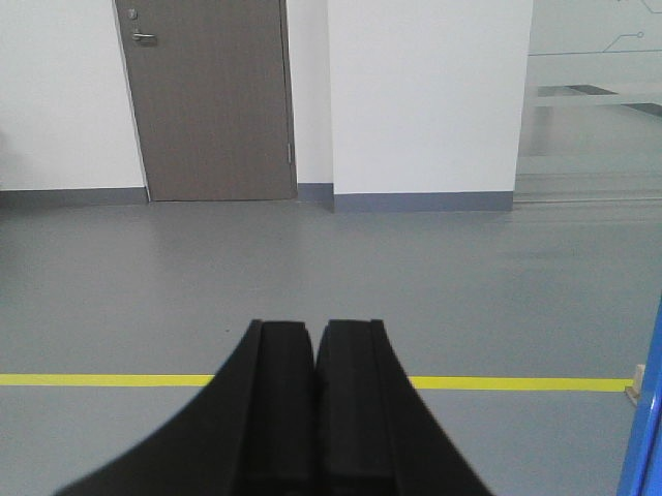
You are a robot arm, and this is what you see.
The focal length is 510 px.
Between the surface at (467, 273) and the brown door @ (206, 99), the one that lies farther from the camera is the brown door @ (206, 99).
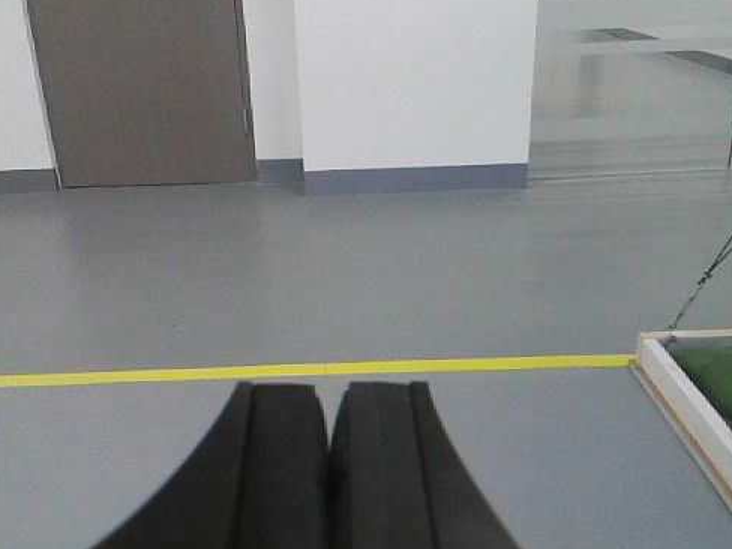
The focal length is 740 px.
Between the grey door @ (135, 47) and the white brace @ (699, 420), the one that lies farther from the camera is the grey door.
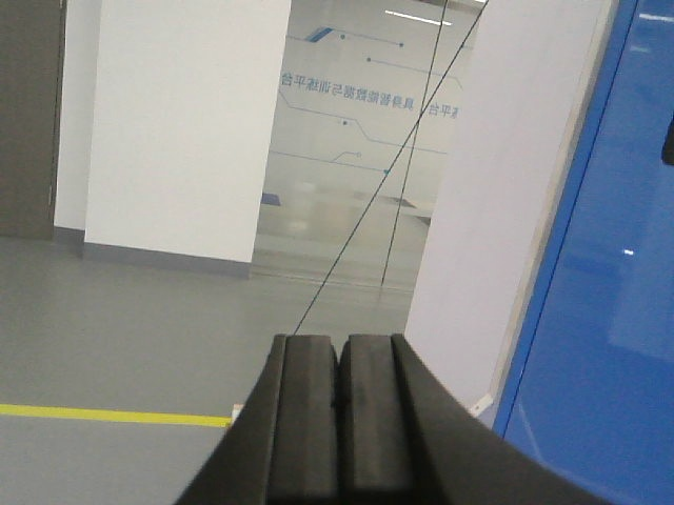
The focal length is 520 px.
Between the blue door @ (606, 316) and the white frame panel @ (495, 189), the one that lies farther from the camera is the white frame panel.
